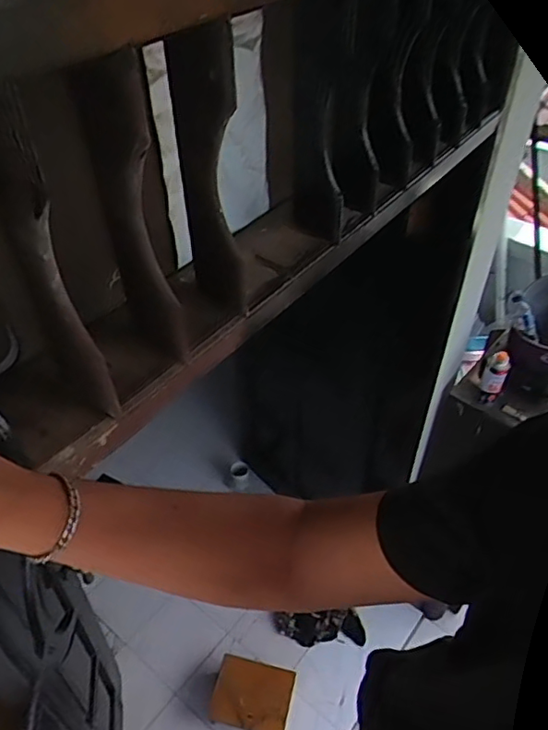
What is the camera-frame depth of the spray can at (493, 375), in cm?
160.2
